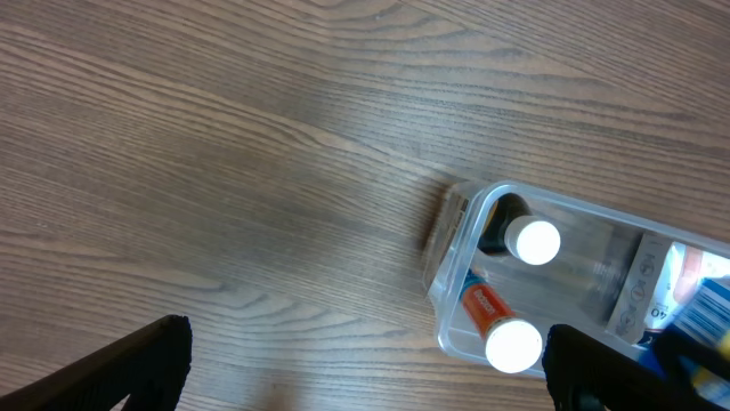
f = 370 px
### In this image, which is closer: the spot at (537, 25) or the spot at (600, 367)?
spot at (600, 367)

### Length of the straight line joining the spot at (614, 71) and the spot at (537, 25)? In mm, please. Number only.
86

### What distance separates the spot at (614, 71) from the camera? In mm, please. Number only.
340

